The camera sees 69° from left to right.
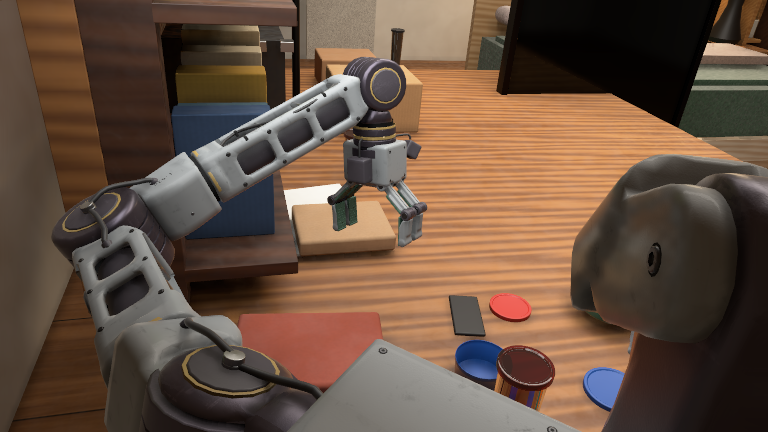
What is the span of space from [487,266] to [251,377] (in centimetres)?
94.8

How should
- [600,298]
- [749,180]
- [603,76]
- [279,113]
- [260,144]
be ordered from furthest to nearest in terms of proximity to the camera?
1. [603,76]
2. [279,113]
3. [260,144]
4. [600,298]
5. [749,180]

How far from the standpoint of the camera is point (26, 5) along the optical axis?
2.448 feet

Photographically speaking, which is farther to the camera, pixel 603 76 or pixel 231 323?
pixel 603 76

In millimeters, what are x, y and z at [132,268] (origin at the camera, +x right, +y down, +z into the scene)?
(-241, 50, 536)

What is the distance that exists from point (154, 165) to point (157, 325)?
51.7cm

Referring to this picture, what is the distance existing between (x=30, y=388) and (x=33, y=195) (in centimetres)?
67.0

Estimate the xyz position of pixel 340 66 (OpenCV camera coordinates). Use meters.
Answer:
(-0.158, -0.544, 2.039)

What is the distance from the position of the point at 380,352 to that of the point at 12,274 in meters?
1.864

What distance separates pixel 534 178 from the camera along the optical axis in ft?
5.659

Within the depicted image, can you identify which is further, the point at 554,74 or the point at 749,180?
the point at 554,74

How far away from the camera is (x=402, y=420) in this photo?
0.312 meters

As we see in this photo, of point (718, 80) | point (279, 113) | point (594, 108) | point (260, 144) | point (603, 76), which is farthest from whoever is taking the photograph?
point (718, 80)

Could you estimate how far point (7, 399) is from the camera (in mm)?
1704

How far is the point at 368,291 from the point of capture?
45.63 inches

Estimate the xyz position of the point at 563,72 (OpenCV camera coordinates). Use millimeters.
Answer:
(815, -652, 2545)

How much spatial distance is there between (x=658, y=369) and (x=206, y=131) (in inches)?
36.50

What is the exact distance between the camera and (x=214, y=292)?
3.676 feet

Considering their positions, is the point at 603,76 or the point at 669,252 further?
the point at 603,76

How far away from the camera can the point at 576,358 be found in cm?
102.5

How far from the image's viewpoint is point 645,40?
8.422ft

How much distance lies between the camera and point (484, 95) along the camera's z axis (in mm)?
2483

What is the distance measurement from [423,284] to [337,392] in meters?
0.876
